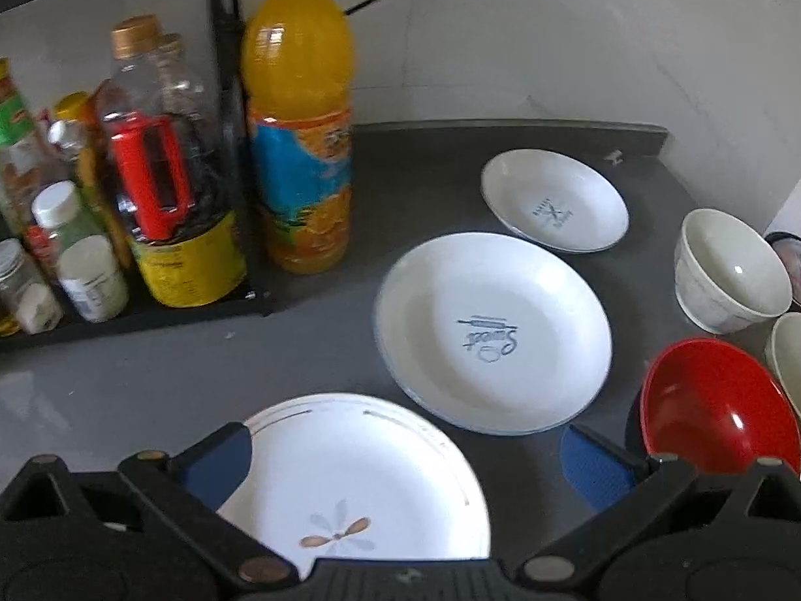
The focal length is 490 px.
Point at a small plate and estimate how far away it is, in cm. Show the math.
Position in the image: (490, 331)
Endpoints: (377, 295), (607, 372)
Size in pixels = sqrt((607 - 377)**2 + (372 - 295)**2) = 243 px
Actual size ~ 20.1 cm
Distance from the camera = focal length * actual size / size in pixels = 490 * 20.1 / 243 = 40.5 cm
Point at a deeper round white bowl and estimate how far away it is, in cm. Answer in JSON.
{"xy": [730, 278], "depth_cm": 48.7}
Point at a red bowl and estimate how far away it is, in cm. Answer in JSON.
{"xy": [711, 405], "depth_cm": 36.6}
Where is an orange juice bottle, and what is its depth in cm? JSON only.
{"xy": [298, 48], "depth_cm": 27.9}
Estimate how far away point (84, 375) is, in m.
0.362
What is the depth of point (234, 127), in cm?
28.1
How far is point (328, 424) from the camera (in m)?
0.343
